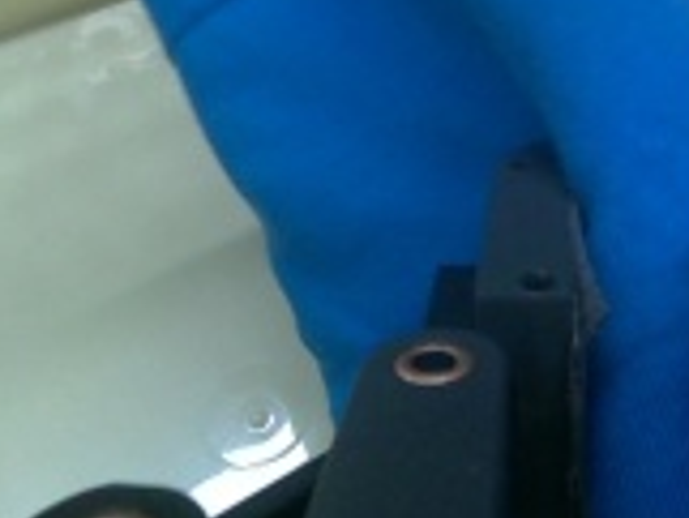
Report the depth value at the surface at (246, 473). Measure in cm.
Answer: 23.4 centimeters.
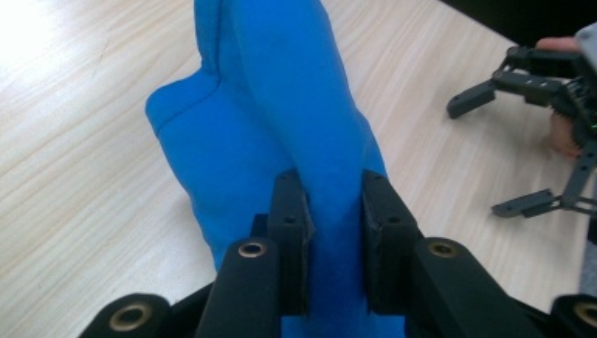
Report the depth value at the surface at (383, 112). Measure in cm.
Answer: 29.9 centimeters.
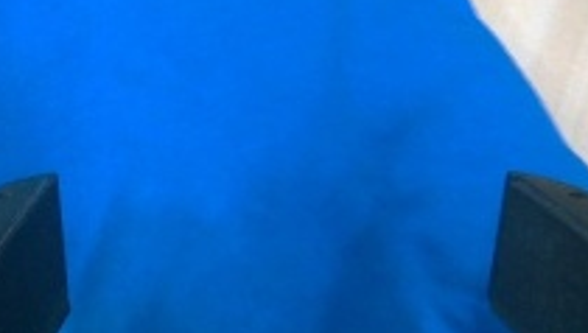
Report the depth value at the blue cloth @ (214, 116). Measure in cm.
Answer: 13.8 centimeters.
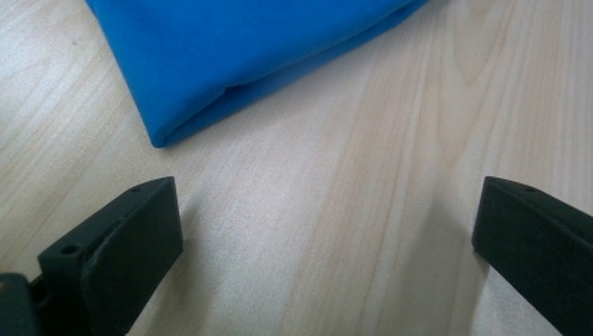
Report the depth value at the cloth @ (231, 56). Measure in cm.
Answer: 10.5 centimeters.
